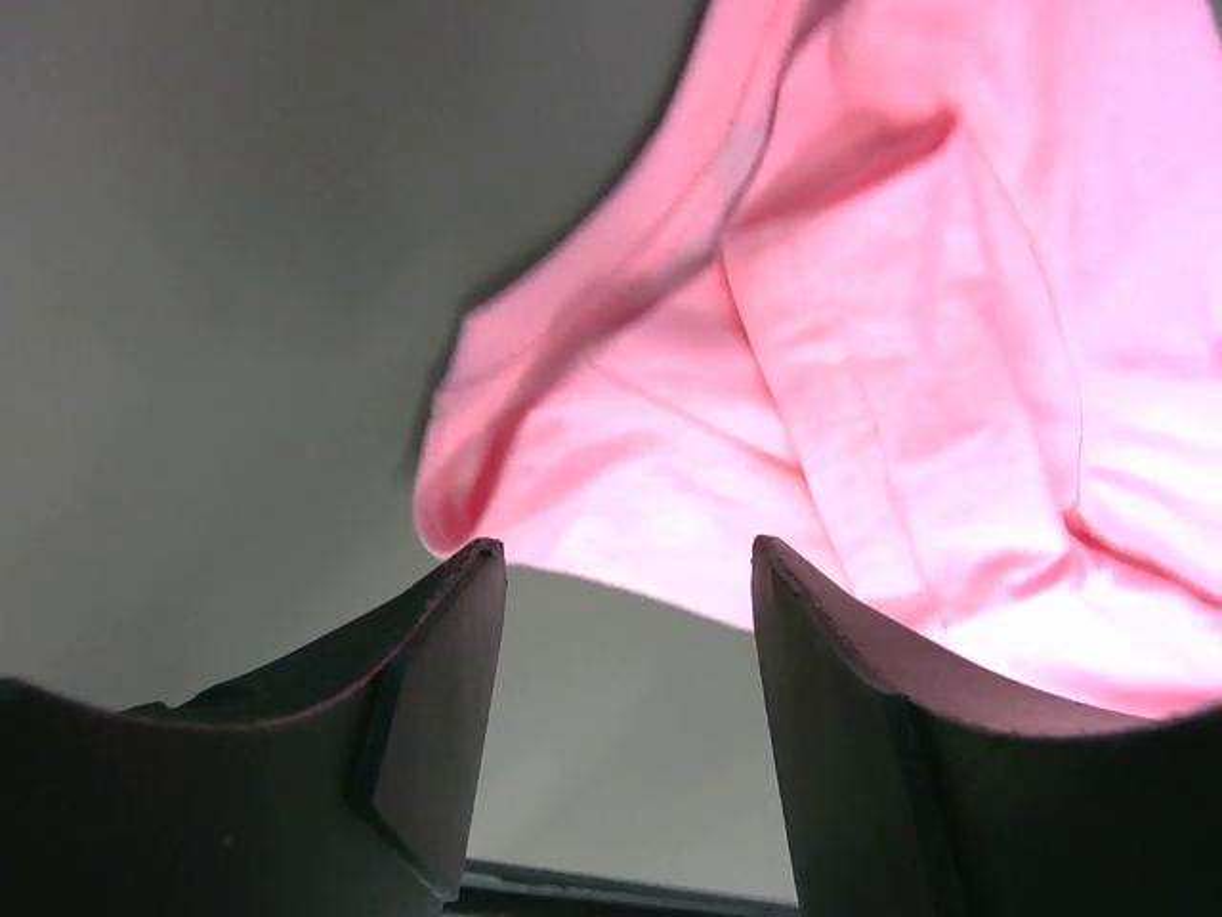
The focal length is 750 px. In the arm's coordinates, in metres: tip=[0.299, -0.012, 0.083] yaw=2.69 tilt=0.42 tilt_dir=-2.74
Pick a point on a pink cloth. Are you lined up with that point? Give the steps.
Pink cloth: pixel (884, 316)
Where the gripper would land: (560, 411)
Offset right in the image ~ 0.086 m
Offset up in the image ~ 0.022 m
Image right, in the arm's axes = (cos(yaw), sin(yaw)) = (cos(2.69), sin(2.69)) = (-0.900, 0.436)
Image up, in the arm's axes = (-sin(yaw), cos(yaw)) = (-0.436, -0.900)
Move = offset right * image right + offset up * image up = 0.086 * (-0.900, 0.436) + 0.022 * (-0.436, -0.900) = (-0.087, 0.018) m
Goal = tip + move = (0.299, -0.012) + (-0.087, 0.018) = (0.212, 0.006) m
Distance to move = sqrt((-0.087)**2 + 0.018**2) = 0.089 m
Lined up (within 0.02 m)? 0.089 >= 0.02, so no
